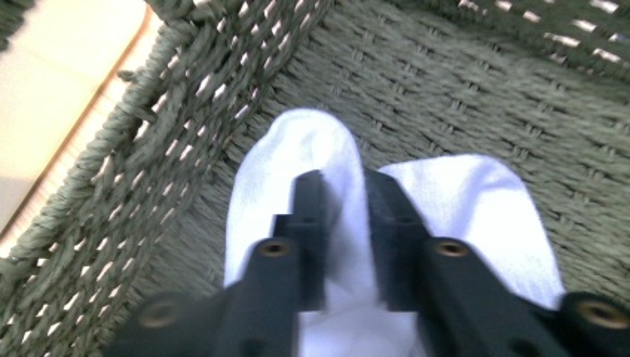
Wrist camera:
Kindly provide the distance between point [497, 70] and the wicker basket at [112, 194]. (in cm) Number only.
15.4
Checking: how far is the wicker basket at [112, 194] from my camera right now, in cm? Number only.
10.6
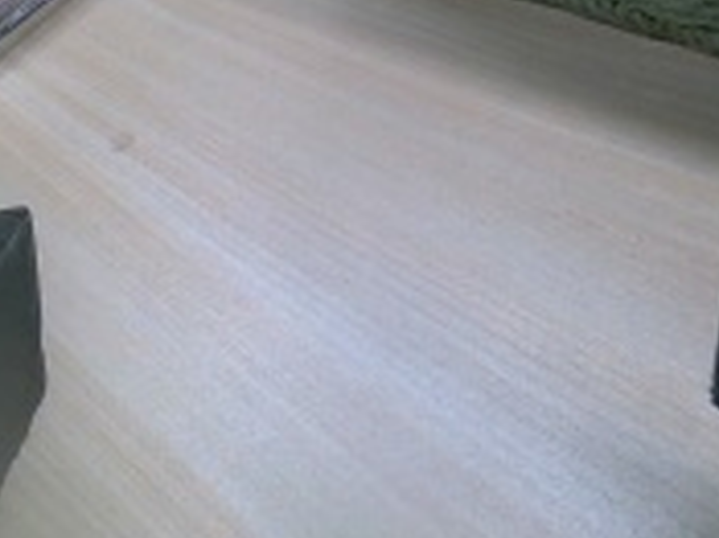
Kindly provide the distance between point [71, 535] and point [269, 195]. (in cm) Number only.
7.4
Checking: how far is point [269, 195] from my camera right now, in cm? Number only.
18.3
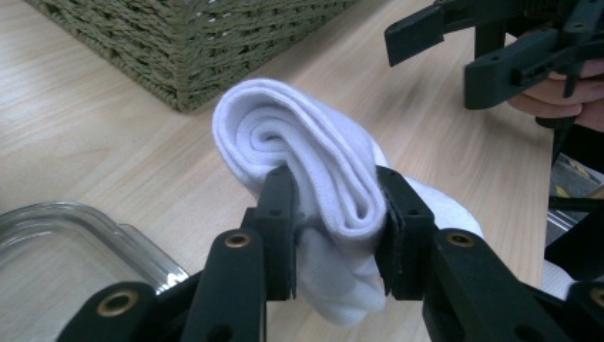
Kindly provide the distance between the rolled white sock at [314, 171] and the green wicker basket at [193, 43]. (in cm) Number only.
10.7
Checking: how far is the rolled white sock at [314, 171] from my camera right now, in cm? Number only.
9.0
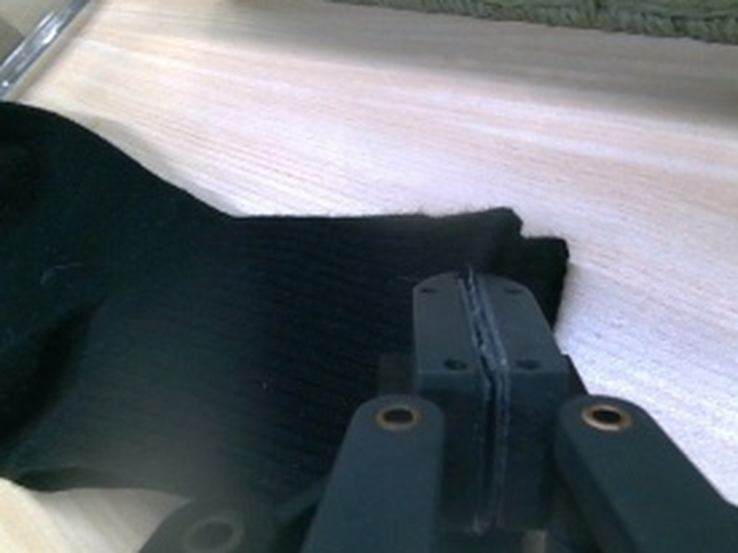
Kindly provide the distance between point [234, 361] and point [46, 546]. (in cm) Number only.
7.9
Checking: how far is the sock at [181, 328] from my camera right now, in cm? Number only.
14.5
